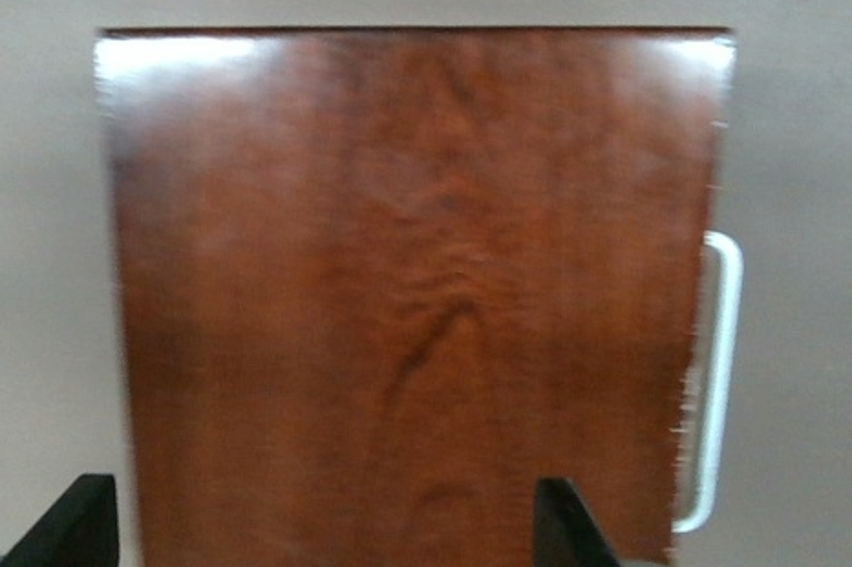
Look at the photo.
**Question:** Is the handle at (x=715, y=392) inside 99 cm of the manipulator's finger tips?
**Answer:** Yes

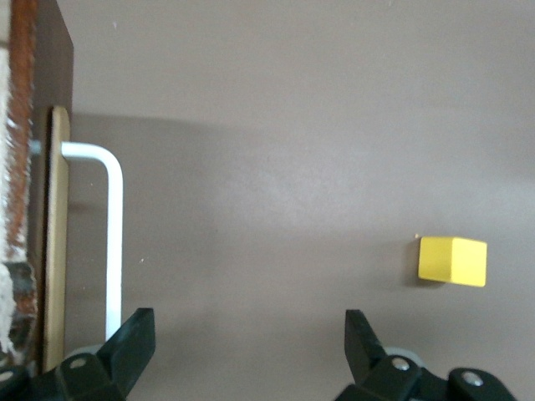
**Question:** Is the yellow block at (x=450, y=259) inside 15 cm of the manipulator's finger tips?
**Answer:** No

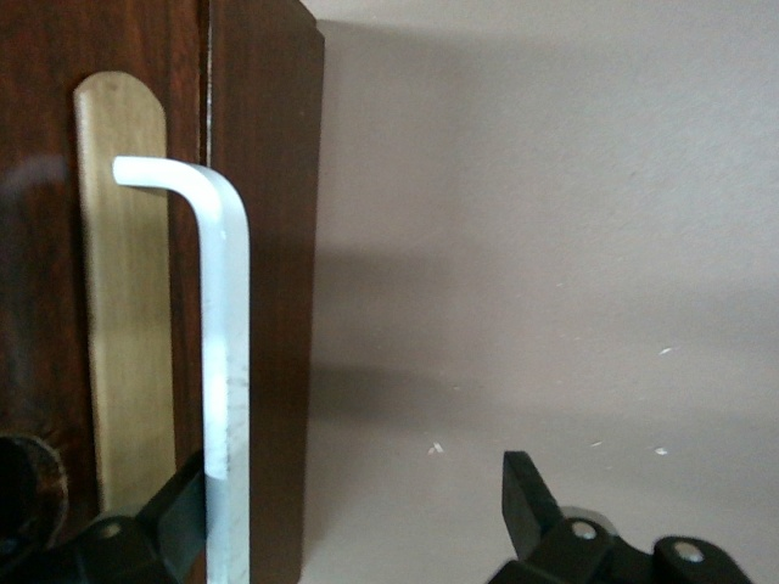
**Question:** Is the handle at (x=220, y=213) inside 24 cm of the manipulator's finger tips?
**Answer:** Yes

